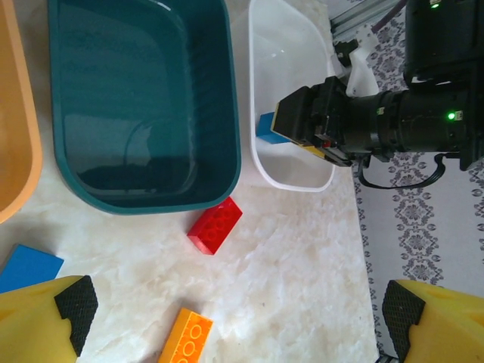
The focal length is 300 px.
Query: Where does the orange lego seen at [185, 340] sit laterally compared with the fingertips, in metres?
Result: left 0.052 m
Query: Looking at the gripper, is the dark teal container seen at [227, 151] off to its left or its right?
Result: left
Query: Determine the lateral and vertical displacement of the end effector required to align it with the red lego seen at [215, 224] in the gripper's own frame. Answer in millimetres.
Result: left 26 mm / down 112 mm
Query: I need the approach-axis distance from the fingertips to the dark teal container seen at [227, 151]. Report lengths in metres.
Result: 0.221 m
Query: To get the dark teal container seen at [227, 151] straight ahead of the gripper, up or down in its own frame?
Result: down
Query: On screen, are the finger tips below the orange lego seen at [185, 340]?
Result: no
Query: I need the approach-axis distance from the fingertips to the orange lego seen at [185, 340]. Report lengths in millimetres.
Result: 123 mm
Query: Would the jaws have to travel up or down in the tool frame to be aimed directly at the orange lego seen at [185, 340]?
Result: down
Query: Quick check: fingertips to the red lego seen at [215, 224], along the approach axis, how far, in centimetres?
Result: 20.5 cm
